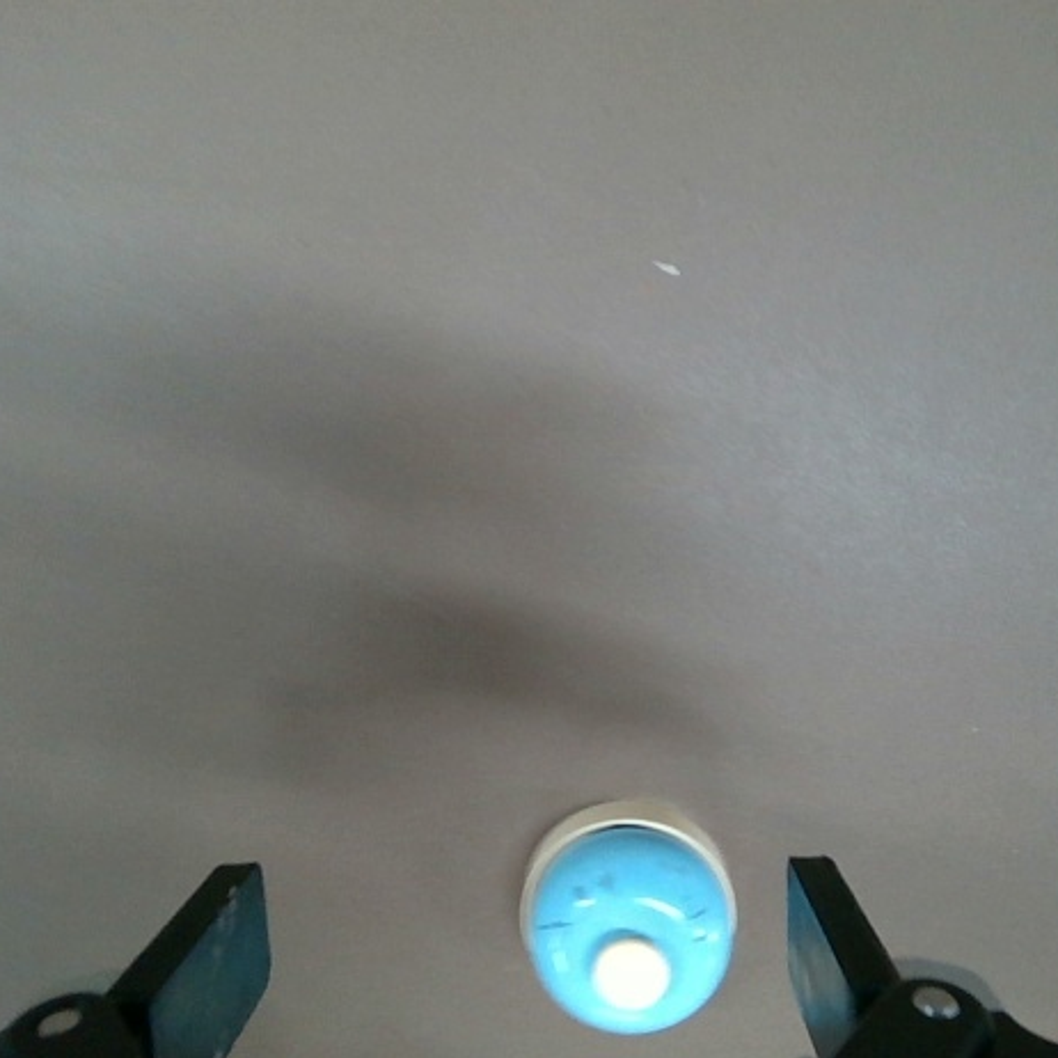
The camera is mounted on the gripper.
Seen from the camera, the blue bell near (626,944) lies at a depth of 23.7 centimeters.
